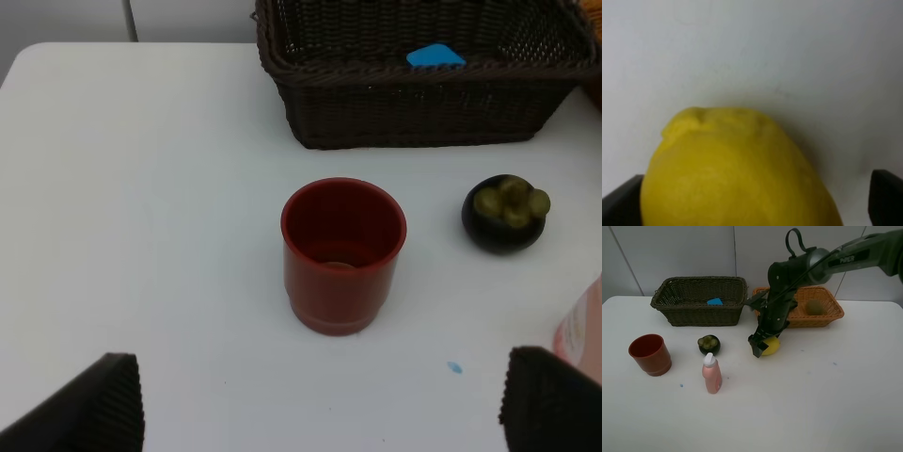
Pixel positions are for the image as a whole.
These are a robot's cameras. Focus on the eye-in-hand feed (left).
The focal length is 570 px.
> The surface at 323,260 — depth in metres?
Relative to the camera, the surface at 323,260 sits at a depth of 0.438 metres.
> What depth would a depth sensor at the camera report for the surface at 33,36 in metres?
The estimated depth of the surface at 33,36 from the camera is 0.681 metres.
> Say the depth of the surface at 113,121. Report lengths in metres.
Along the camera's viewing axis, the surface at 113,121 is 0.552 metres out.
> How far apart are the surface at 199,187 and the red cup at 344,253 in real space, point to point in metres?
Going straight from the surface at 199,187 to the red cup at 344,253 covers 0.147 metres.
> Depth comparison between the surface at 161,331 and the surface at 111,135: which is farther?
Checking the surface at 161,331 against the surface at 111,135, the farther from the camera turns out to be the surface at 111,135.
